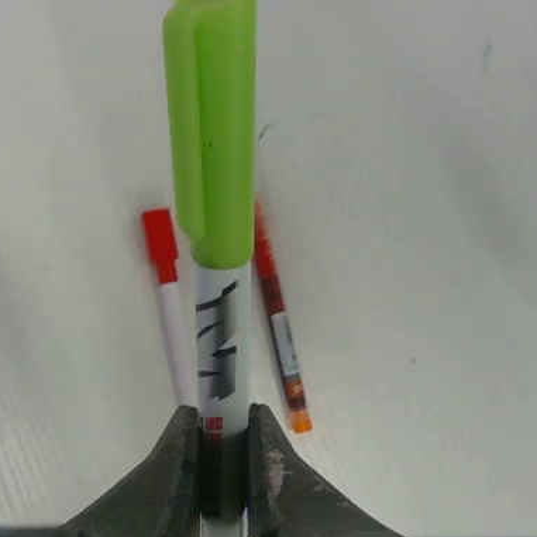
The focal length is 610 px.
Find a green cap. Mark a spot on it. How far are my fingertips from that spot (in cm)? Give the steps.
Where the fingertips would meet: pixel (225, 416), depth ≈ 14.9 cm
Green cap: pixel (192, 38), depth ≈ 8.1 cm
Forward = object depth - fingertip depth = 8.1 - 14.9 = -6.8 cm
Right of the fingertips ≈ -0.4 cm
Down from the fingertips ≈ -5.9 cm
Total distance = √(forward² + right² + down²) = √((-6.8)² + (-0.4)² + (-5.9)²) = 9.0 cm
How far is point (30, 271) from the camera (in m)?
0.268
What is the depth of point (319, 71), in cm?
30.2
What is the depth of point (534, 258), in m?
0.328
